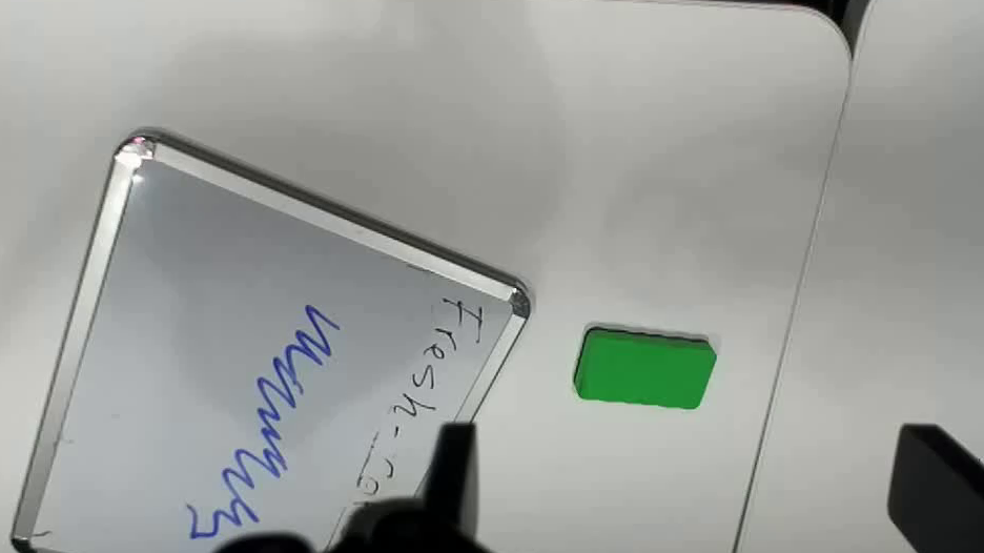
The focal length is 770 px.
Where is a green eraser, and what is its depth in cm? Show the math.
Location: (646, 370)
Edge pixels: (578, 361), (708, 376)
Apparent size = sqrt((708 - 578)^2 + (376 - 361)^2) = 131 px
Real size: about 10.8 cm
Distance = focal length * real size / apparent size = 770 * 10.8 / 131 = 63.5 cm
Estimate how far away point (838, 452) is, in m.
0.70
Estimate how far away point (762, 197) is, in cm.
55.8
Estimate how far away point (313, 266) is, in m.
0.53
